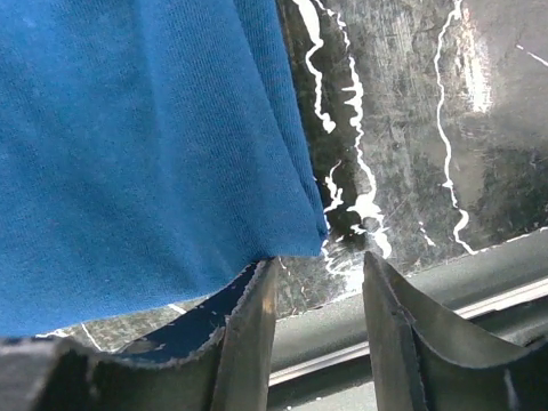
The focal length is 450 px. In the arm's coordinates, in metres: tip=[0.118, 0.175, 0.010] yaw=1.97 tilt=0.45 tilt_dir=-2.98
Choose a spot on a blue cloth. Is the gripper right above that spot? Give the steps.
Blue cloth: pixel (133, 160)
Going straight down, the gripper lands at: (317, 255)
Gap right in the picture ≈ -0.051 m
Gap up in the picture ≈ 0.041 m
Picture right, in the arm's axes = (cos(yaw), sin(yaw)) = (cos(1.97), sin(1.97)) = (-0.389, 0.921)
Picture up, in the arm's axes = (-sin(yaw), cos(yaw)) = (-0.921, -0.389)
Move = gap right × picture right + gap up × picture up = -0.051 × (-0.389, 0.921) + 0.041 × (-0.921, -0.389) = (-0.018, -0.063) m
Target = tip + move = (0.118, 0.175) + (-0.018, -0.063) = (0.100, 0.112) m
Distance to move = √((-0.018)² + (-0.063)²) = 0.066 m
Lined up (within 0.02 m)? 0.066 ≥ 0.02, so no
